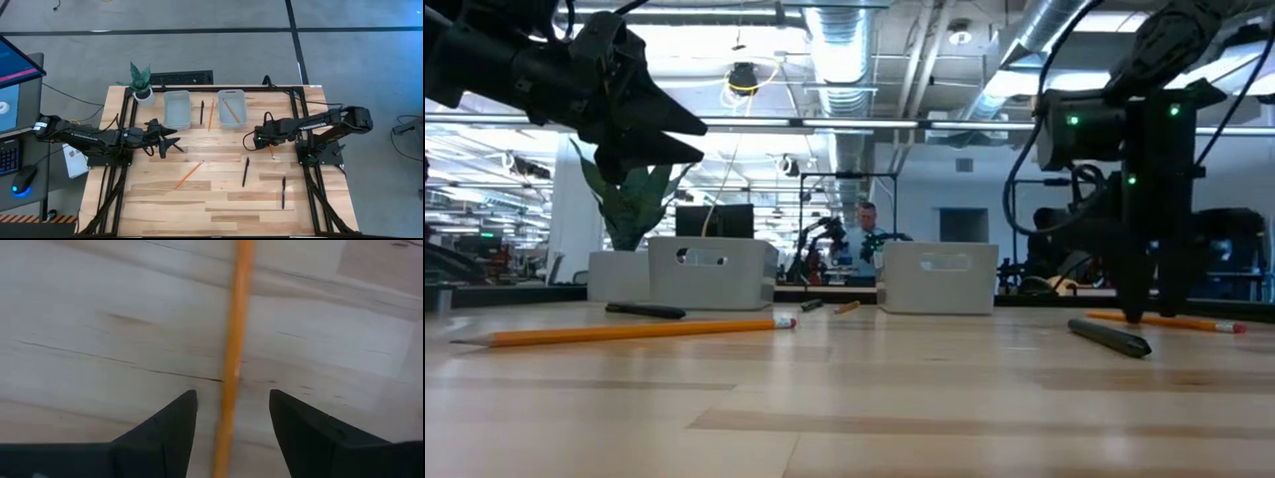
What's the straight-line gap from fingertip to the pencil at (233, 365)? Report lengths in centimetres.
1.6
